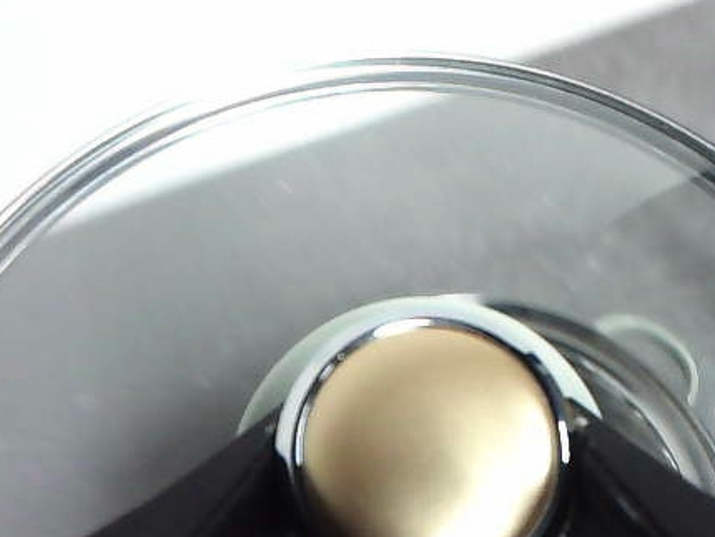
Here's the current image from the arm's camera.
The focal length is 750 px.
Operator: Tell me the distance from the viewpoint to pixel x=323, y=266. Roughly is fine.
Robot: 0.65 metres
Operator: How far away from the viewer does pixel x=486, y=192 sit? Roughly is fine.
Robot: 0.71 metres
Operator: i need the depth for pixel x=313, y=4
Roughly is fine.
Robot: 0.67 metres
